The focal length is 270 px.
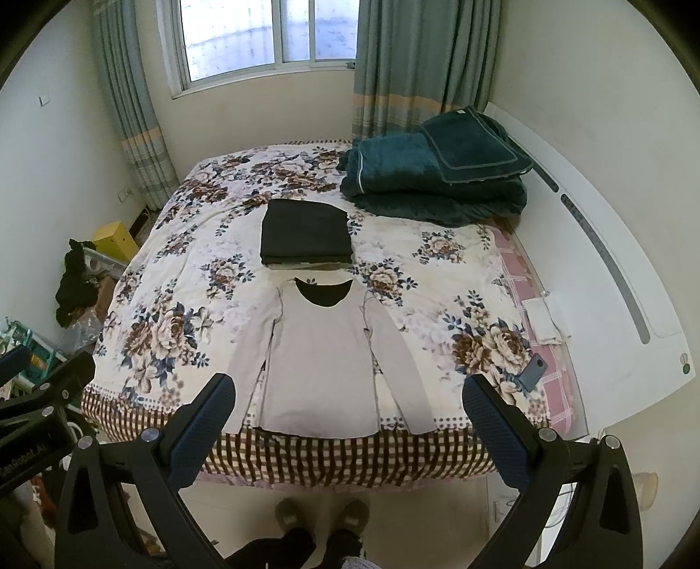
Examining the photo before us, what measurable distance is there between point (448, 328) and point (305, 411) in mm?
492

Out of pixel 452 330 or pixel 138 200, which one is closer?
pixel 452 330

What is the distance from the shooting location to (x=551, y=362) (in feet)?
2.461

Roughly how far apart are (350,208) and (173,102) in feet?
5.427

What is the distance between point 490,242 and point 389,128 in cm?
107.7

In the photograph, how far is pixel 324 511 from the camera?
2.625ft

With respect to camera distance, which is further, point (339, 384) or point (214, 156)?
point (214, 156)

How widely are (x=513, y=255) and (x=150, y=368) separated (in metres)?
1.456

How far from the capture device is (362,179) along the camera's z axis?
1.031 meters

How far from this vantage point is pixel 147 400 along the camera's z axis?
61.7 cm

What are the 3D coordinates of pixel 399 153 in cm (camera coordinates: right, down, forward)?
(20.5, -54.2, 102.7)

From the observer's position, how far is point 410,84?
132.8cm

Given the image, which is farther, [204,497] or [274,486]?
[204,497]

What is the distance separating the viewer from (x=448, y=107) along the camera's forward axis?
1404mm

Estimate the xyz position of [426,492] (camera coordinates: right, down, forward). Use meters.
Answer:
(0.319, 0.858, 0.858)

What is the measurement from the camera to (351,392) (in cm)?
67.3

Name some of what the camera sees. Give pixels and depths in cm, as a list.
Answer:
- phone [532, 371]: 72.7 cm

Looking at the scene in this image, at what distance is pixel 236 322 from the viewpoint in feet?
2.600
